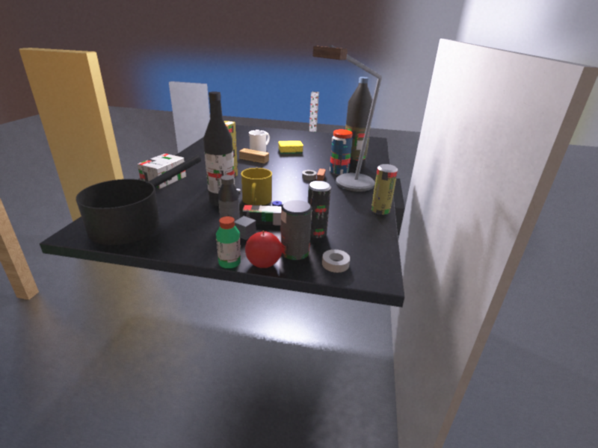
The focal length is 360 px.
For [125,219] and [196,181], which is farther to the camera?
[196,181]

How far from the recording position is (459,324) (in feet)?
2.682

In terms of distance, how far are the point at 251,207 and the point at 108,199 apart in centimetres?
36.8

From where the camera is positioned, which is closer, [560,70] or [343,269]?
[560,70]

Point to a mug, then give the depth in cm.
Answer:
(256, 187), 99.6 cm

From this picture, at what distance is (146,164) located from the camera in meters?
1.094

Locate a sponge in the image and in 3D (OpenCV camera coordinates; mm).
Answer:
[291, 147], at (-31, -306, 1427)

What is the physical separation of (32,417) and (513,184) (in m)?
1.754

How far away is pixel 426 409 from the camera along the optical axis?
3.283ft

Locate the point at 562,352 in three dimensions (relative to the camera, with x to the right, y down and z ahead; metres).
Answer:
(1.271, 0.618, 1.723)

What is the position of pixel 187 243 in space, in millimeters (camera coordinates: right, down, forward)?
(-263, 45, 842)

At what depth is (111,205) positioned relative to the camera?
0.931 metres

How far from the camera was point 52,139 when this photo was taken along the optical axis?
205.7 centimetres

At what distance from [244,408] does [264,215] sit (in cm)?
90.8

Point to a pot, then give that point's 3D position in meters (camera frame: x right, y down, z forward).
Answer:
(125, 217), at (-0.388, -0.014, 0.800)

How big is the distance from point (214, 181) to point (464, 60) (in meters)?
0.813

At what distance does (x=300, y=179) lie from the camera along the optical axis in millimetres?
1208

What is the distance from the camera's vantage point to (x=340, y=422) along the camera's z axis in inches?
54.11

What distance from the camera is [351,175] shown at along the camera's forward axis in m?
1.213

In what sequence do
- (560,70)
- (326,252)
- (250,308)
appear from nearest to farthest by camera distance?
(560,70) < (326,252) < (250,308)
